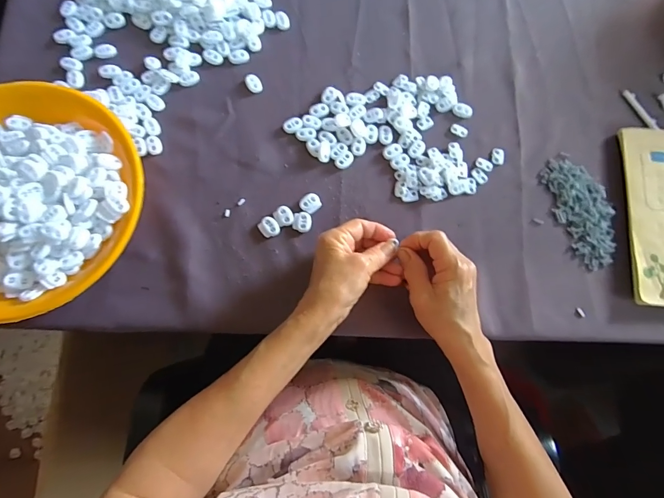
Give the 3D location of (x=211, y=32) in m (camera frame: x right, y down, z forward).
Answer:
(-0.146, -0.263, 0.452)

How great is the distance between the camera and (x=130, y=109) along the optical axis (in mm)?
430

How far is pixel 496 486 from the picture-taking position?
13.69 inches

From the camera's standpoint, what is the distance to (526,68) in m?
0.47

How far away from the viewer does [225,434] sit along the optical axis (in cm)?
31.1

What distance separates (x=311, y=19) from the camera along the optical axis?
1.545ft

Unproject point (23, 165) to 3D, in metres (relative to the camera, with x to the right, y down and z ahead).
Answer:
(-0.301, -0.081, 0.364)

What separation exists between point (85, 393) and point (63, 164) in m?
0.41

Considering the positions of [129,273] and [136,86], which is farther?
[136,86]

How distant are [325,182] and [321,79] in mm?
132

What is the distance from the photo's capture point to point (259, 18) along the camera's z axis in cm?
46.3

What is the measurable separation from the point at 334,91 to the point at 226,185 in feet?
0.56

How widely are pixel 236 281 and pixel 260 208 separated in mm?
83

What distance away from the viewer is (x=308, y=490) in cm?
26.3

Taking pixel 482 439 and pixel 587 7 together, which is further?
pixel 587 7

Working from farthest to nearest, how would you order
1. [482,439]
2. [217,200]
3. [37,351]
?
[37,351] → [217,200] → [482,439]

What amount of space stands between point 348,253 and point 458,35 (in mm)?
342

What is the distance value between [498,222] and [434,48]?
23.5 centimetres

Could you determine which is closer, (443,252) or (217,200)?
(443,252)

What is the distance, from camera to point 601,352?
755 millimetres

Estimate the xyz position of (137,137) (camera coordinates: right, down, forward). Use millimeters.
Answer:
(-220, -127, 423)

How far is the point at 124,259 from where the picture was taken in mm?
391

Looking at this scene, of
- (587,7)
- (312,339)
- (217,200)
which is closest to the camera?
(312,339)
